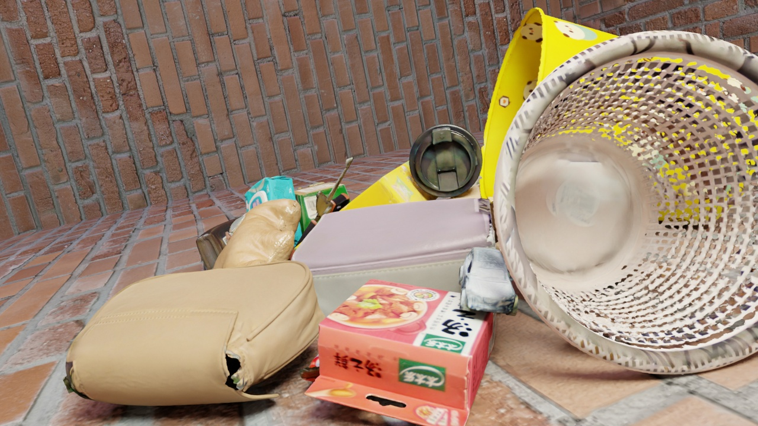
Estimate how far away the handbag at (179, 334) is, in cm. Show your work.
Opposite edges: (66, 354), (318, 328)
Real size across the line of sight ≈ 21.8 cm
Size in the image = sqrt((318 - 66)^2 + (354 - 328)^2) = 253 px
Focal length ≈ 540 px
Distance from the camera = focal length * real size / size in the image = 540 * 21.8 / 253 = 46.5 cm
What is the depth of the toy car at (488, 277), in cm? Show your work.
Opposite edges: (488, 247), (488, 312)
Real size across the line of sight ≈ 5.1 cm
Size in the image = 312 - 247 = 65 px
Distance from the camera = focal length * real size / size in the image = 540 * 5.1 / 65 = 42.4 cm
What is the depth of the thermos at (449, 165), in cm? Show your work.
Opposite edges: (445, 124), (445, 197)
Real size across the line of sight ≈ 9.8 cm
Size in the image = 197 - 124 = 73 px
Distance from the camera = focal length * real size / size in the image = 540 * 9.8 / 73 = 72.5 cm
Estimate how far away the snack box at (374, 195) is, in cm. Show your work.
Opposite edges: (299, 240), (427, 197)
Real size across the line of sight ≈ 18.7 cm
Size in the image = sqrt((427 - 299)^2 + (240 - 197)^2) = 135 px
Distance from the camera = focal length * real size / size in the image = 540 * 18.7 / 135 = 74.8 cm
